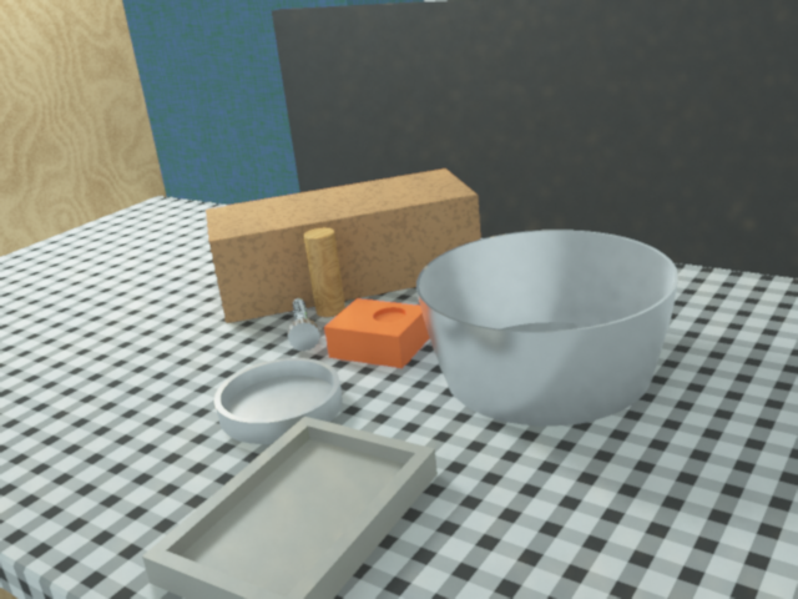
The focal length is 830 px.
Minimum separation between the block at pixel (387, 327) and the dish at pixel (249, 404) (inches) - 1.2 in
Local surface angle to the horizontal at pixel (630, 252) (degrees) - 83 deg
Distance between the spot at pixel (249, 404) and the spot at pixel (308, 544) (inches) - 6.2 in
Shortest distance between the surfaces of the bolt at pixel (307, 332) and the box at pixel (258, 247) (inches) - 0.6 in
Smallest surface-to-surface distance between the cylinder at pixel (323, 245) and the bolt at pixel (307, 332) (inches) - 0.3 in
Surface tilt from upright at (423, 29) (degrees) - 0 deg
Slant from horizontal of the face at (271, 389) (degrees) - 0 deg
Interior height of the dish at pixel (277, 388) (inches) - 0.5 in
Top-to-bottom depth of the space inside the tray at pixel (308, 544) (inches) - 0.4 in
